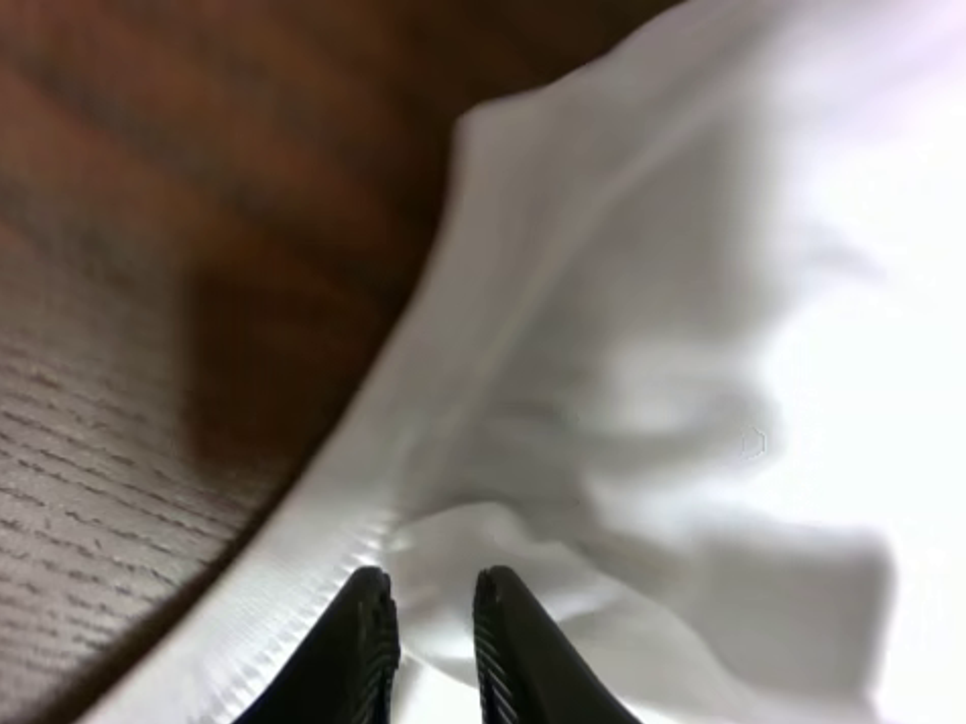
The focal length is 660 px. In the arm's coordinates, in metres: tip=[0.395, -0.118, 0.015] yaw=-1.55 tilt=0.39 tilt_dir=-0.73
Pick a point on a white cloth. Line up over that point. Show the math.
White cloth: at (712, 409)
Going straight down, the gripper lands at: (397, 536)
Gap right in the picture ≈ 0.059 m
Gap up in the picture ≈ 0.022 m
Picture right, in the arm's axes = (cos(yaw), sin(yaw)) = (cos(-1.55), sin(-1.55)) = (0.021, -1.000)
Picture up, in the arm's axes = (-sin(yaw), cos(yaw)) = (1.000, 0.021)
Move = gap right × picture right + gap up × picture up = 0.059 × (0.021, -1.000) + 0.022 × (1.000, 0.021) = (0.023, -0.059) m
New position = tip + move = (0.395, -0.118) + (0.023, -0.059) = (0.418, -0.177) m
Length of the move = √(0.023² + (-0.059)²) = 0.063 m
Lined up before moving (within 0.02 m)? 0.063 ≥ 0.02, so no
